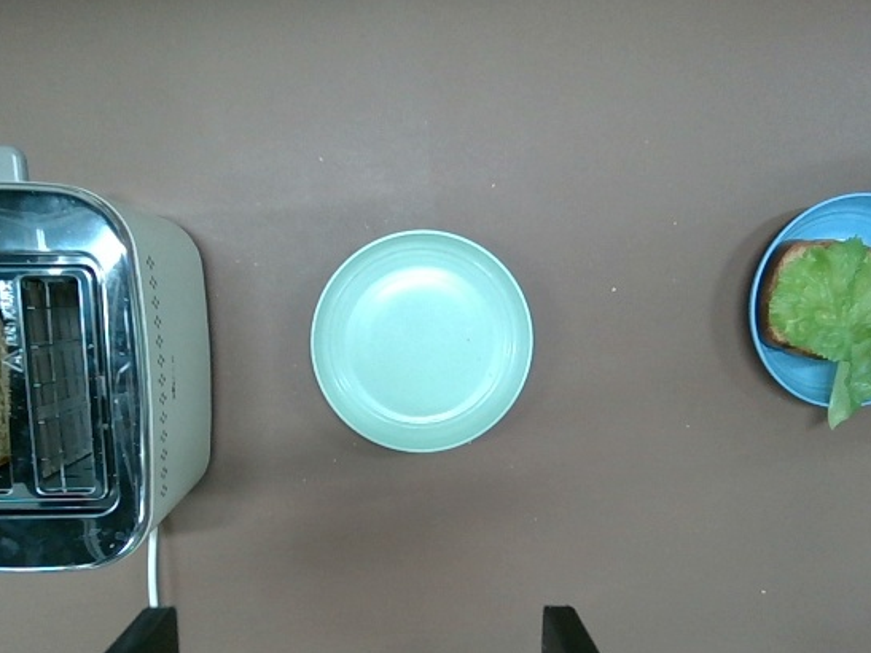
1. Suppose the robot wants the toaster dead centre in its view. Should it rotate the camera left or right?
1) right
2) left
2
2. If you covered the half of the photo that doesn't show the toaster, which half would stay visible, right or left?
1) left
2) right
1
